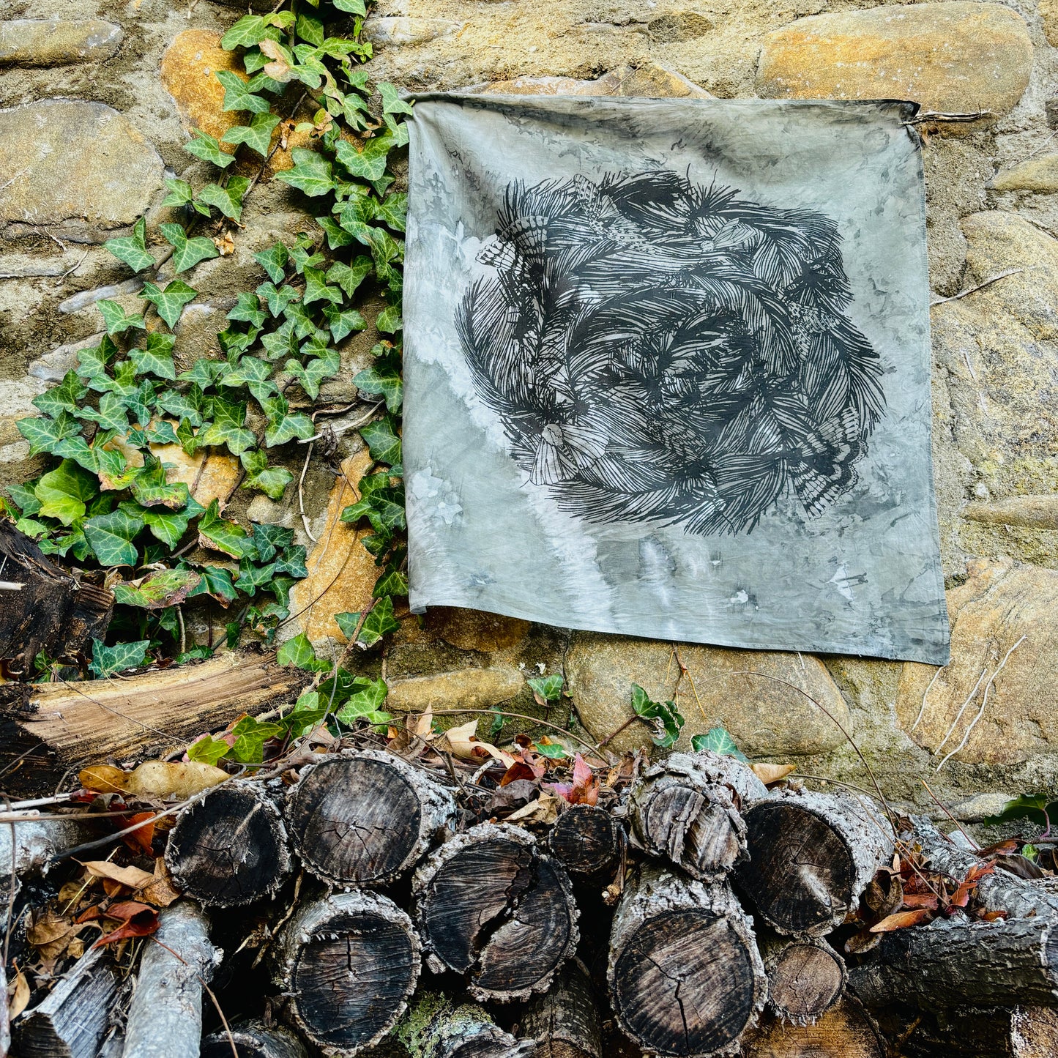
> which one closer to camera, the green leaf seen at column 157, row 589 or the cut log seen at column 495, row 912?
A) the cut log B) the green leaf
A
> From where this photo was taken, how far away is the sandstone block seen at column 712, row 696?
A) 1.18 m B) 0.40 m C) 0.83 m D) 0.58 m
A
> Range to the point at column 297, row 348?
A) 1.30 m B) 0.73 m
A
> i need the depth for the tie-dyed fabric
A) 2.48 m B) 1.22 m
B
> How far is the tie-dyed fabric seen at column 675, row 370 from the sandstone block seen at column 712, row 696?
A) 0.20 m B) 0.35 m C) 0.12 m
B
